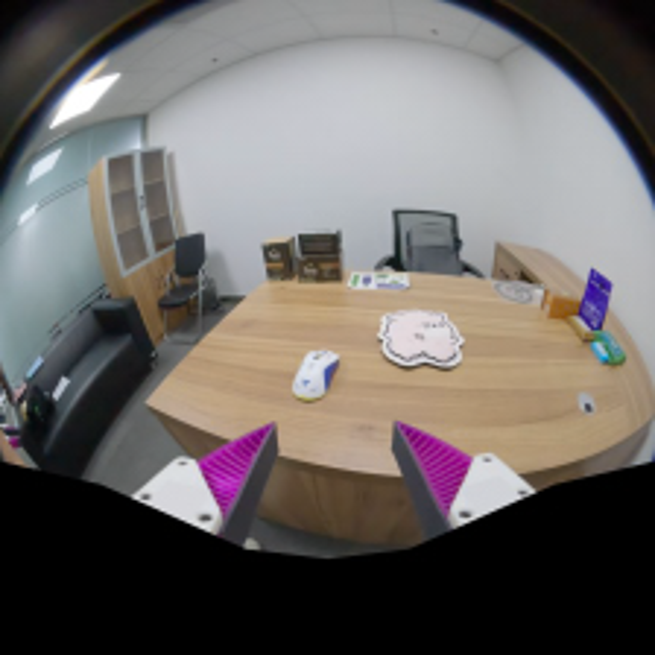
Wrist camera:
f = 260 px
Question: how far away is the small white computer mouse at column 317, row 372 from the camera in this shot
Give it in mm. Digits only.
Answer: 462

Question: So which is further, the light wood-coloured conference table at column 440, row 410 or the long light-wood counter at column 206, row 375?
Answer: long light-wood counter

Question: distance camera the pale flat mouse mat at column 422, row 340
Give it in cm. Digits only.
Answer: 54.0

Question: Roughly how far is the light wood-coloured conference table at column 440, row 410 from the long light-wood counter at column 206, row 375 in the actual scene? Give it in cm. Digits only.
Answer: 47.7

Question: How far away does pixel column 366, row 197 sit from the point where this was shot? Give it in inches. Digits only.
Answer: 70.8

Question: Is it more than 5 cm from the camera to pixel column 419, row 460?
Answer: Yes

